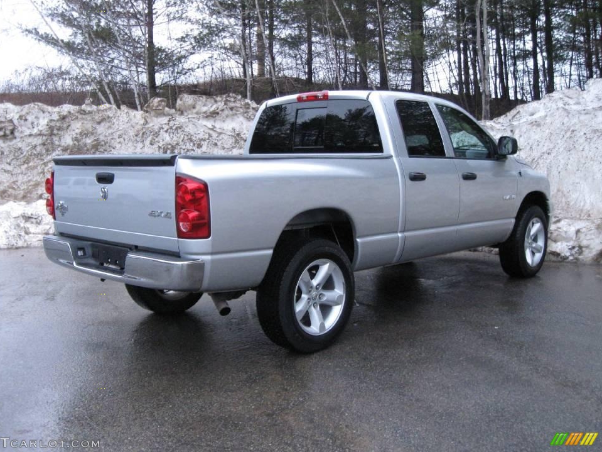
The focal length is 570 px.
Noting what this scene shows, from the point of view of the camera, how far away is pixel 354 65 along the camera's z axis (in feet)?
62.8

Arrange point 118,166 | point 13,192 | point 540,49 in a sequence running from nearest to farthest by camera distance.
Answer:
point 118,166
point 13,192
point 540,49

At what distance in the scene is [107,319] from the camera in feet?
17.3

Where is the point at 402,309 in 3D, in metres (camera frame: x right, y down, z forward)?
(0.98, 0.81, 5.52)

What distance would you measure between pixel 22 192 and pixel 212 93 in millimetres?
8562

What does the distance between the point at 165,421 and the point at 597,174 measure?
29.4ft

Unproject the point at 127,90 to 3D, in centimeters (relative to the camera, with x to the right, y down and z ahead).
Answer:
(-580, -452, 1887)

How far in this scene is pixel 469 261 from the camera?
779cm

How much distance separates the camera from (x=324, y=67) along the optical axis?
19.5 m

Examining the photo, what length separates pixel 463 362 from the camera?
411cm

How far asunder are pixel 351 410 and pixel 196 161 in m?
1.78

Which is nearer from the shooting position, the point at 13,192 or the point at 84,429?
the point at 84,429

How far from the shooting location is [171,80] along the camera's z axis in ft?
61.6

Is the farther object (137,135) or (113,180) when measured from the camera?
(137,135)

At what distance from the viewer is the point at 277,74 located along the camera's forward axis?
18913 millimetres

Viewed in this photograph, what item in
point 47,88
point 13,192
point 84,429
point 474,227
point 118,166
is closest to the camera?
point 84,429

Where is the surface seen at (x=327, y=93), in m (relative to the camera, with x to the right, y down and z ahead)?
(0.24, -1.19, 5.13)

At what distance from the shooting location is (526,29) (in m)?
21.4

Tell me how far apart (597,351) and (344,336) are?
1.91 m

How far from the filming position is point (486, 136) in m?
6.06

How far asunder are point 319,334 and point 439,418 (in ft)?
4.00

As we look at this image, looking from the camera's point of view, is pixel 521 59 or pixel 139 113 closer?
pixel 139 113

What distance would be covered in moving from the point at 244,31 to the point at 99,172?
15293mm
